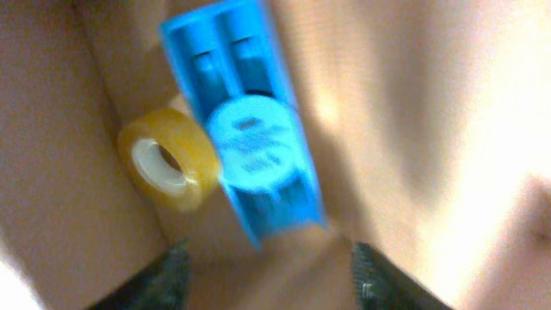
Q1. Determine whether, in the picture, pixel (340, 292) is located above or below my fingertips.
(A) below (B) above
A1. A

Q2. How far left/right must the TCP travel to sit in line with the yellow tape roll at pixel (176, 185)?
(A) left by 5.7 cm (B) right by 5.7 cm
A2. A

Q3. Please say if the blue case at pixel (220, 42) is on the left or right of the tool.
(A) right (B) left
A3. B

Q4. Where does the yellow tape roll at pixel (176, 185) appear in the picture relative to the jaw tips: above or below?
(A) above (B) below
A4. A

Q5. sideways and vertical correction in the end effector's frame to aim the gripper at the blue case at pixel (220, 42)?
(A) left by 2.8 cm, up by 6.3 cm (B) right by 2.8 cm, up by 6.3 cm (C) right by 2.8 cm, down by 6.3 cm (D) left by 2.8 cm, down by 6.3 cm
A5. A

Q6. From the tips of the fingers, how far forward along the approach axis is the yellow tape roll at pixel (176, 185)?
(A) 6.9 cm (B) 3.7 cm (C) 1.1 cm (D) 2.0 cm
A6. A

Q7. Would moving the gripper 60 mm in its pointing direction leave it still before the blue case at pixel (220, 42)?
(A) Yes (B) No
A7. A

